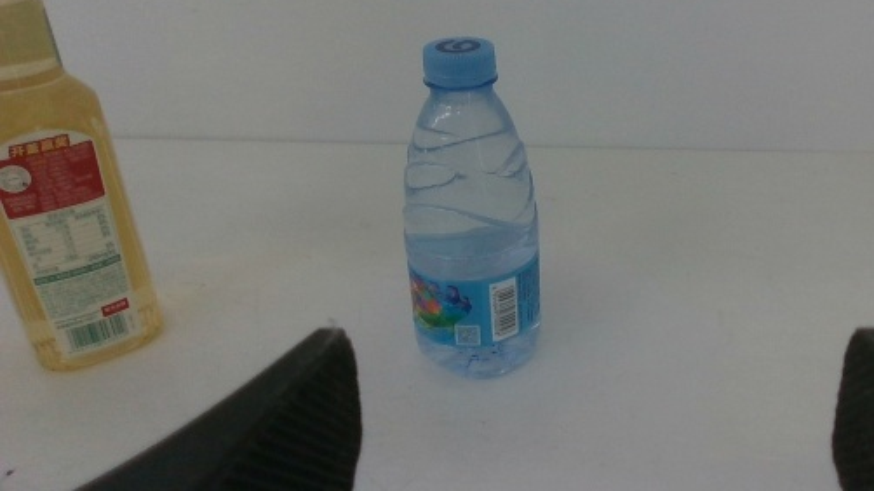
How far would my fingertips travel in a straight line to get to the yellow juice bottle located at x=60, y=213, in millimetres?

343

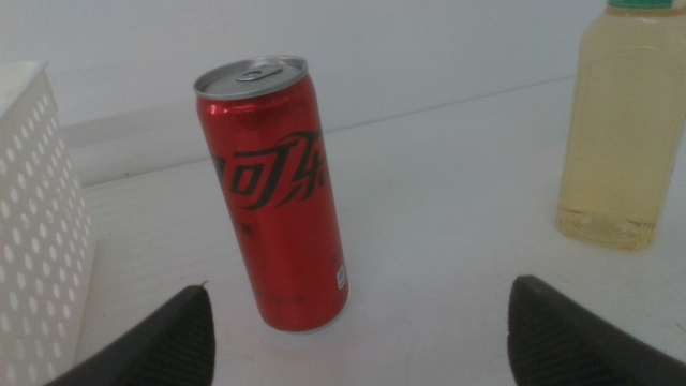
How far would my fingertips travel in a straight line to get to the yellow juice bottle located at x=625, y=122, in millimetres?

226

